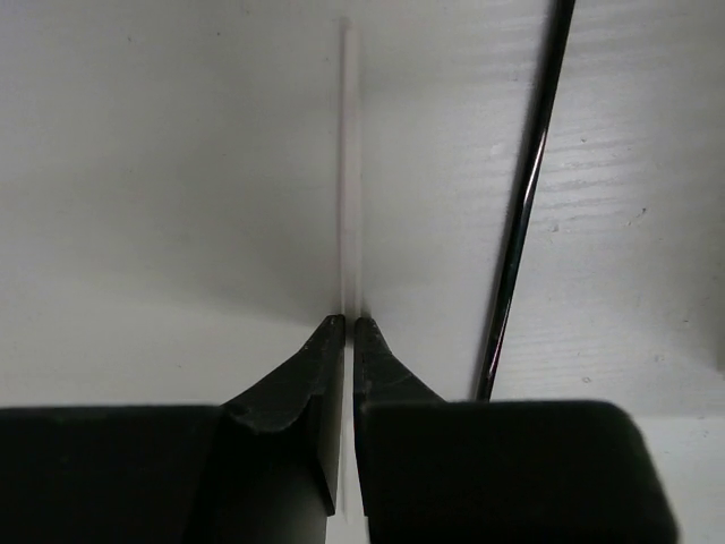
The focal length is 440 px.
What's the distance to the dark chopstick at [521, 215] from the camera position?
119 mm.

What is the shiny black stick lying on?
The shiny black stick is lying on a whitish surface.

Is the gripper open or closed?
The gripper is nearly closed, with only a narrow gap between its fingertips.

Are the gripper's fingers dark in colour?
Yes, they are.

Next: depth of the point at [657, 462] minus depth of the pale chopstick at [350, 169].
69 mm.

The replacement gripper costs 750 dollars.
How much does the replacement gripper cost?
750 dollars

